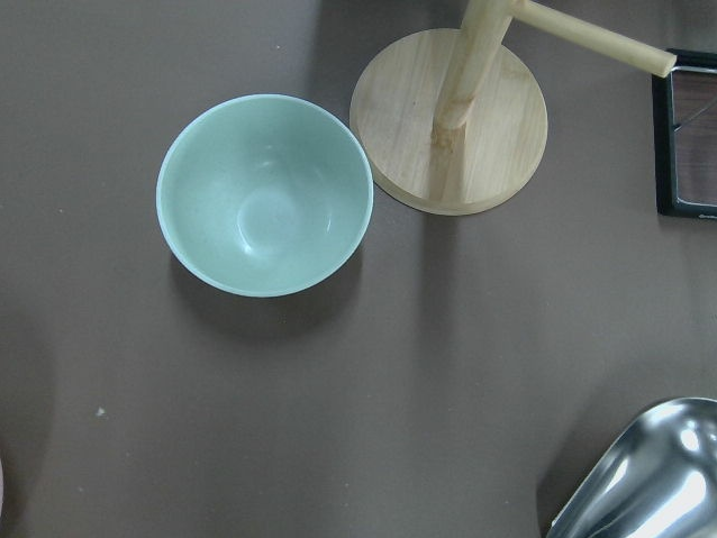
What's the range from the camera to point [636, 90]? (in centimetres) 41.2 cm.
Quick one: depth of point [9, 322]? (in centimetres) I'd say 35.7 cm.
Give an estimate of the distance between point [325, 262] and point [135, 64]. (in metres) Looks like 0.228 m.
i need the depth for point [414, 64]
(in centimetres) It's about 39.9 cm away.
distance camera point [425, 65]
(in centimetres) Approximately 39.9 cm.
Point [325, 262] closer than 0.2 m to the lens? No
